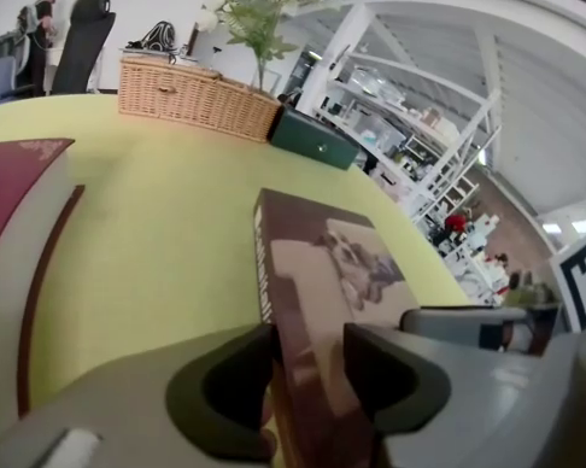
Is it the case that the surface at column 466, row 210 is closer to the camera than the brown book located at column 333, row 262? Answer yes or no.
no

